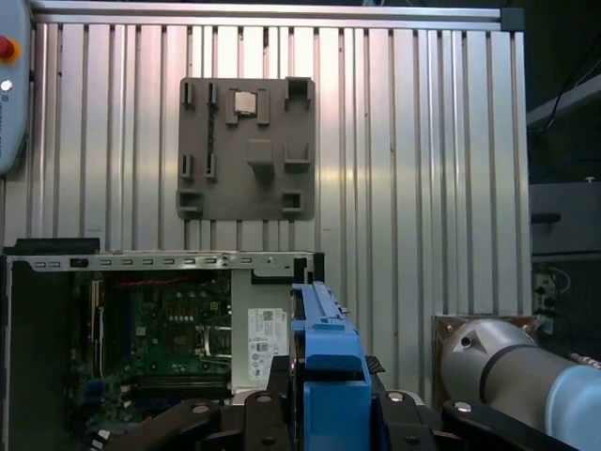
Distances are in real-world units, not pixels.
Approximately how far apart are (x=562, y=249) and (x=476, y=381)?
780mm

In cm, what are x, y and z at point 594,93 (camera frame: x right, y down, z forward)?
(91.0, -42.3, 113.2)

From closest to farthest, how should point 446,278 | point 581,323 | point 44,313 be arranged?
1. point 44,313
2. point 446,278
3. point 581,323

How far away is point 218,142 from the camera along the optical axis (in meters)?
0.57

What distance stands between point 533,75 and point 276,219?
1471mm

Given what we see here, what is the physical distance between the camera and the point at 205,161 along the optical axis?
1.839 feet

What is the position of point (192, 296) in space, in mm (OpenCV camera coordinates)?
(-156, 95, 542)

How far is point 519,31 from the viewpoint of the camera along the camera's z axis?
1.962ft

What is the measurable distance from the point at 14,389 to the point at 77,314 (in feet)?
0.48

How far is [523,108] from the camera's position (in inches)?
23.28

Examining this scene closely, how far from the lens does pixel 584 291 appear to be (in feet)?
4.67

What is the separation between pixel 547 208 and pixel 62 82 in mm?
1183

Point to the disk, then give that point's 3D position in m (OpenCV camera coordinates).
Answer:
[324, 381], at (0.008, 0.050, 0.124)

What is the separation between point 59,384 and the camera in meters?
0.51

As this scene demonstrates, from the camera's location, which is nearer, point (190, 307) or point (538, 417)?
point (538, 417)

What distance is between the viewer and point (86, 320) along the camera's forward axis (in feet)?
1.75

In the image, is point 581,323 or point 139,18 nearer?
point 139,18

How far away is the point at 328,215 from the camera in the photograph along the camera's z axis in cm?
57.5
